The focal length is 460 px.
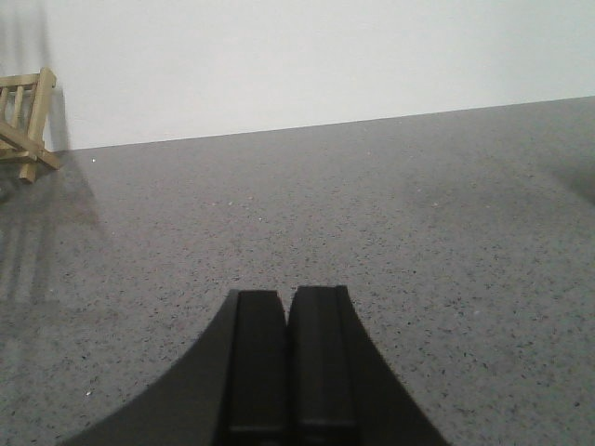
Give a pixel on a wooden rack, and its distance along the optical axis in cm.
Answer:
(23,122), 64.0 cm

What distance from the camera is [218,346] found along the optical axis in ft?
0.282

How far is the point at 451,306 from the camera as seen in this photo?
11.34 inches

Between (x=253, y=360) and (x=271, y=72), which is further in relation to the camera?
(x=271, y=72)

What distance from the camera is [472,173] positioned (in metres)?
0.474

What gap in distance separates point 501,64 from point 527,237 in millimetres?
415

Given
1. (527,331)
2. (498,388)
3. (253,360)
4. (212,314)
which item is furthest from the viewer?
(212,314)

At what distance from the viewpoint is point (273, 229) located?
0.408 metres

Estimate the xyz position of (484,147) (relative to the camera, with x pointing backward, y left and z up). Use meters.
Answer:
(-0.539, -0.232, 0.069)

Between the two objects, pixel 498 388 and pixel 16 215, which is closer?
pixel 498 388

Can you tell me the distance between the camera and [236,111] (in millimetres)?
699

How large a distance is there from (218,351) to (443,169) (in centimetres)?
45.1

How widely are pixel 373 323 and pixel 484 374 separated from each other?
0.066 meters

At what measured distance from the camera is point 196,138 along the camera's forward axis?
0.703 m

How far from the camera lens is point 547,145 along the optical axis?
52.1 cm

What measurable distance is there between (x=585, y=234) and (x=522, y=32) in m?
0.422

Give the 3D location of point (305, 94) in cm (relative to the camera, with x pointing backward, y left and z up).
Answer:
(-68.9, -2.9, 16.8)

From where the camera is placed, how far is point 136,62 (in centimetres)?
66.7
